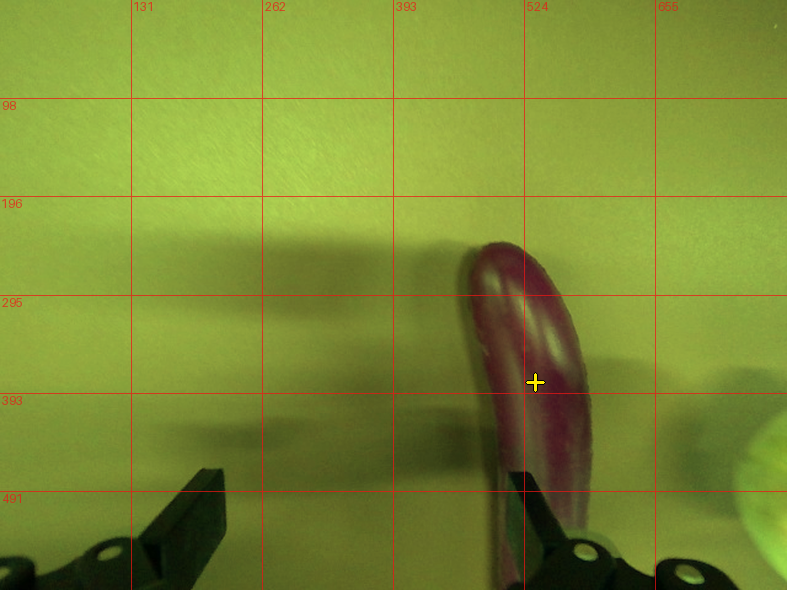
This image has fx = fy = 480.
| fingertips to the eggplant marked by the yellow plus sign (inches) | 3 |
